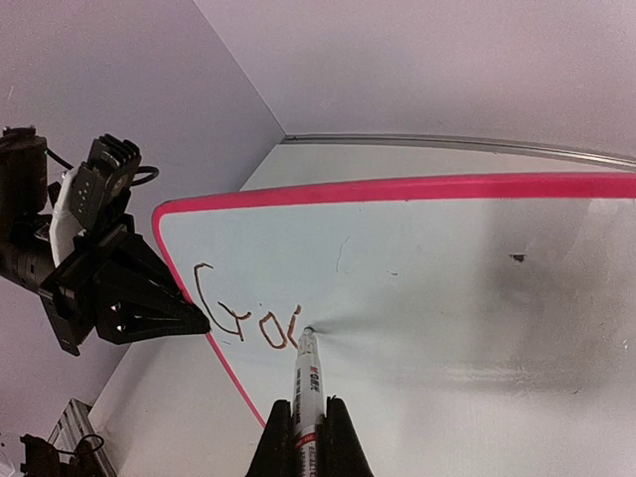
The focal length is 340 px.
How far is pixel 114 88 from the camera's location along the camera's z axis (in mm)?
487

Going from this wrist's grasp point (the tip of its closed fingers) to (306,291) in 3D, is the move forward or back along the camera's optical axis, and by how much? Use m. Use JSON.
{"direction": "forward", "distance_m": 0.051}

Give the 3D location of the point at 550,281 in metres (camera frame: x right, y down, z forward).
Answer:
(0.071, 0.013, 0.084)

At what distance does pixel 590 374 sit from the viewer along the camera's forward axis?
88 mm

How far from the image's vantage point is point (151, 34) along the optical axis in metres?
0.503

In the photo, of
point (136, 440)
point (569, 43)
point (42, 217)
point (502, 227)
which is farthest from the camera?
point (136, 440)

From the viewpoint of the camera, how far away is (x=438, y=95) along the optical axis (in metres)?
0.472

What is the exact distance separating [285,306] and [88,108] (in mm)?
535

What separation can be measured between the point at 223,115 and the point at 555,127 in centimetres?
60.2

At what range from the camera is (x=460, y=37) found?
1.218 ft

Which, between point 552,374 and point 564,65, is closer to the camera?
point 552,374

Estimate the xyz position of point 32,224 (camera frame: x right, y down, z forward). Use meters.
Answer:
(-0.215, -0.012, 0.204)

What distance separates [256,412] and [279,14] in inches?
22.48

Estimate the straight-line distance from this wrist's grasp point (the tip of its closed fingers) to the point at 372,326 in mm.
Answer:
49

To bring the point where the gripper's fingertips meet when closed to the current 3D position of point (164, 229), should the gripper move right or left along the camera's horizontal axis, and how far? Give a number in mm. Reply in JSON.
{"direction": "left", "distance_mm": 85}

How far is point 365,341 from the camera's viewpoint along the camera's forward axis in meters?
0.141

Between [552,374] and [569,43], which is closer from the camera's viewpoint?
[552,374]

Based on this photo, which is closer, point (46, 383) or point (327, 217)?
point (327, 217)

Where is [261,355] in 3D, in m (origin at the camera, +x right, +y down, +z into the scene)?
(-0.030, 0.070, 0.197)

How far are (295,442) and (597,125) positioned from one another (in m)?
0.518

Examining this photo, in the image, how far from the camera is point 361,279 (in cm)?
12.4

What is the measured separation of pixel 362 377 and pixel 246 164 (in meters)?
0.638

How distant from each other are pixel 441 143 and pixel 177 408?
58.0 centimetres

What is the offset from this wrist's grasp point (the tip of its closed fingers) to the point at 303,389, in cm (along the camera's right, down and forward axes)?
(-0.5, -0.5, 0.6)

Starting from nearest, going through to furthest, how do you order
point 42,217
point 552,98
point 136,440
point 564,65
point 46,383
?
point 42,217 < point 564,65 < point 552,98 < point 136,440 < point 46,383

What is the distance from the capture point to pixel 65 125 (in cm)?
44.1

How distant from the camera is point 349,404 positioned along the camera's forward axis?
0.174 m
